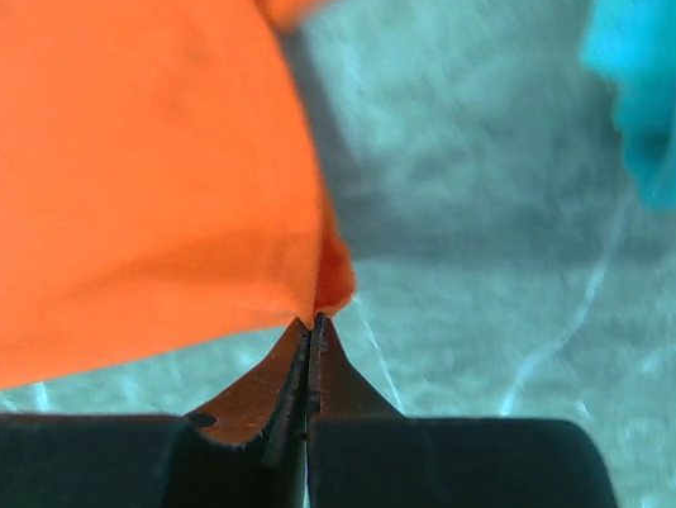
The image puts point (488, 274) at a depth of 7in.
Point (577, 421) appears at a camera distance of 7in.
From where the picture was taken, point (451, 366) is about 7in away.
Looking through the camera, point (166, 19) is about 6in away.
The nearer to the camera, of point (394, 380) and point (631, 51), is point (631, 51).
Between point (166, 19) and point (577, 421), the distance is 8in.
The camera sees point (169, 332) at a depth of 8in.
